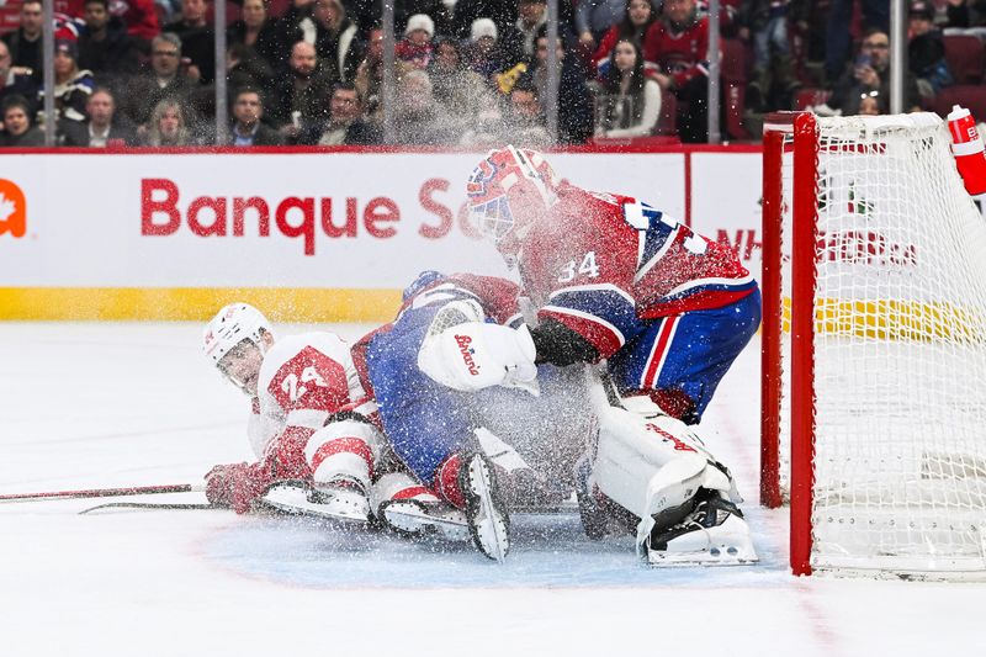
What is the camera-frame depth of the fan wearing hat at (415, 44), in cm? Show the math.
Edges: (416, 13), (416, 68)
True size across the view ~ 25.8 cm
Size in pixels = 68 - 13 = 55 px
Focal length ~ 3690 px
Depth = focal length * true size / size in pixels = 3690 * 25.8 / 55 = 1730.9 cm
